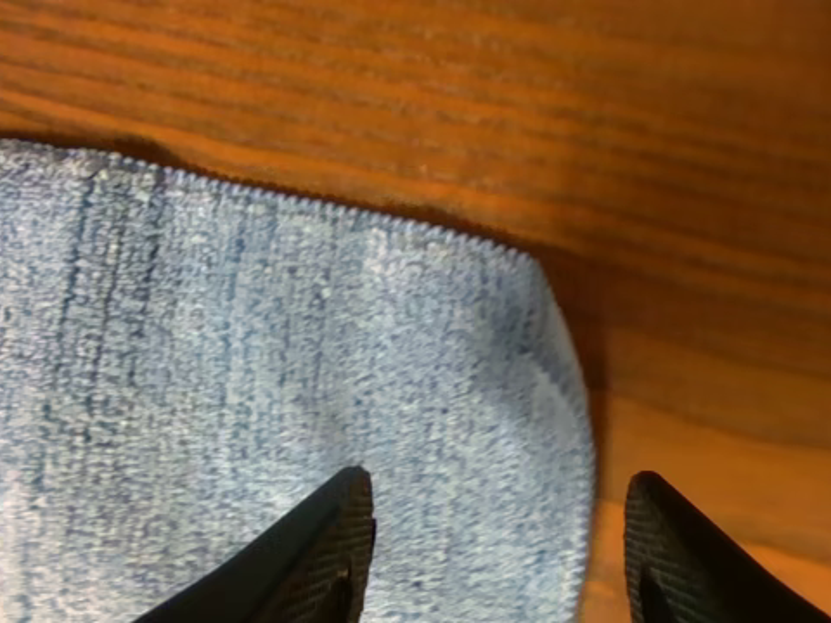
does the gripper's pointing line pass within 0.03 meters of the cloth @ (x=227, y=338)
No
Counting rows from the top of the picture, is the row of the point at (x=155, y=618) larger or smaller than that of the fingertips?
Larger.
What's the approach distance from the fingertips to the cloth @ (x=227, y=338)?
Roughly 0.048 meters.
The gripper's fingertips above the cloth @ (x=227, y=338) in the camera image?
No.
